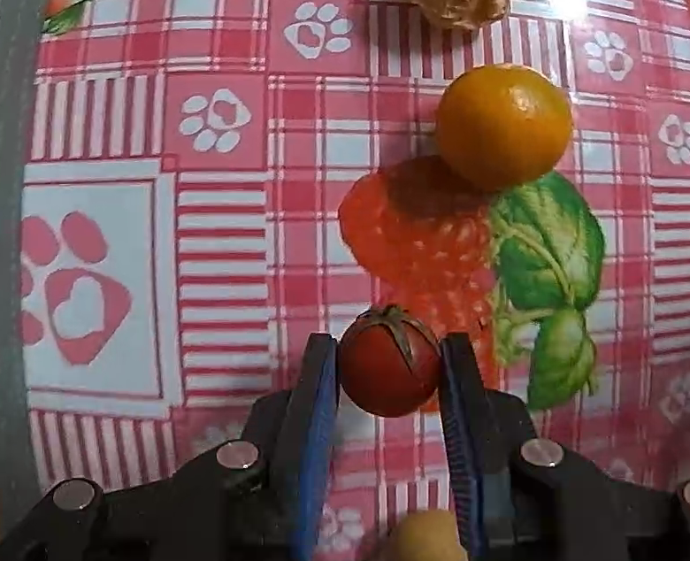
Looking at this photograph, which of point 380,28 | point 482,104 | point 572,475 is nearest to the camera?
point 572,475

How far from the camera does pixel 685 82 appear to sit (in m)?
0.160

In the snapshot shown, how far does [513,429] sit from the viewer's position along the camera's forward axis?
0.085 metres

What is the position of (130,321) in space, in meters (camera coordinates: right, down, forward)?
(-0.060, 0.013, 0.145)

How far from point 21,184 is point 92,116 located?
2.9 cm

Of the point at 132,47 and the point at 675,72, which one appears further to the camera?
the point at 675,72

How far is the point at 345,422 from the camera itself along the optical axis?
6.05 inches

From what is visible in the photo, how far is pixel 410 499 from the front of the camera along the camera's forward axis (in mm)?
158

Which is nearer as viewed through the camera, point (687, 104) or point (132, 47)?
point (132, 47)

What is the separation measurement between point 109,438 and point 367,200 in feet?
0.340

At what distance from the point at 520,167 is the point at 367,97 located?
4.8cm

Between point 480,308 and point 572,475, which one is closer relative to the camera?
point 572,475

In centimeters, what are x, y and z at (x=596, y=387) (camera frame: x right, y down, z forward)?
(8.2, 3.7, 16.3)

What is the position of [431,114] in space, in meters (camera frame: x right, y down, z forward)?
(0.025, -0.048, 0.151)

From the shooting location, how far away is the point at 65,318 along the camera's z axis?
0.469 feet

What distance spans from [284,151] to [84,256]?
65 millimetres

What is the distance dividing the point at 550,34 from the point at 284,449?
0.148m

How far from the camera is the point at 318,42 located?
14.5 centimetres

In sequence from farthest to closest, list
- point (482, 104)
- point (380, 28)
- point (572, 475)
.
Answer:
point (380, 28), point (482, 104), point (572, 475)

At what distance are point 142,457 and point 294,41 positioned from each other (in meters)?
0.129

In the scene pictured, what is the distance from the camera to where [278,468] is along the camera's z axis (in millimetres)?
77

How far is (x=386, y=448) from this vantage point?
15.6cm

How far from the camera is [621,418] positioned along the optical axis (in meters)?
0.165
